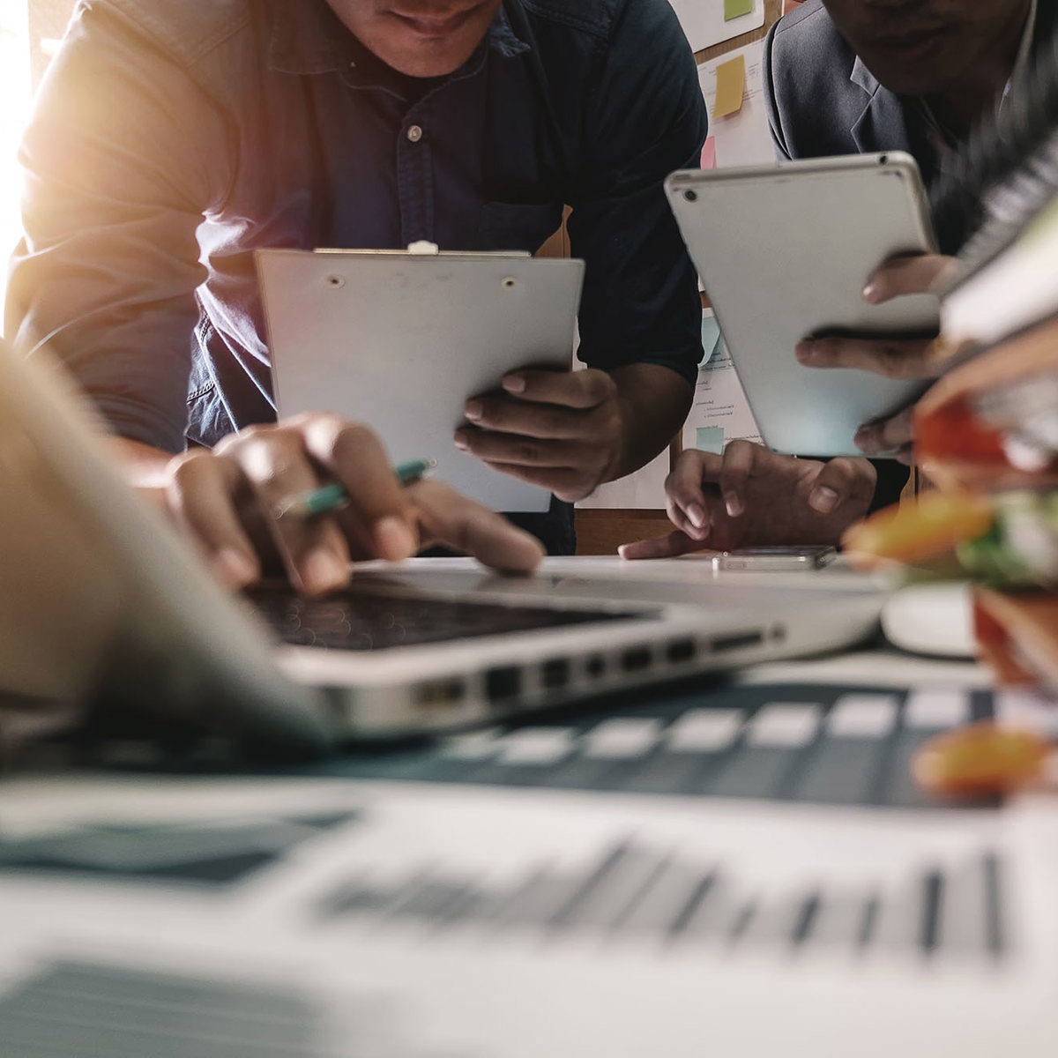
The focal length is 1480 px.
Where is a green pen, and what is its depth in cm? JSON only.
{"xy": [340, 496], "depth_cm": 71.1}
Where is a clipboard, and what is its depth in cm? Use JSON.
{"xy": [414, 342], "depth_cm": 114.0}
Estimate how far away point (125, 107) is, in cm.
127.8
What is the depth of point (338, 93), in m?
1.40
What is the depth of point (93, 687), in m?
0.56
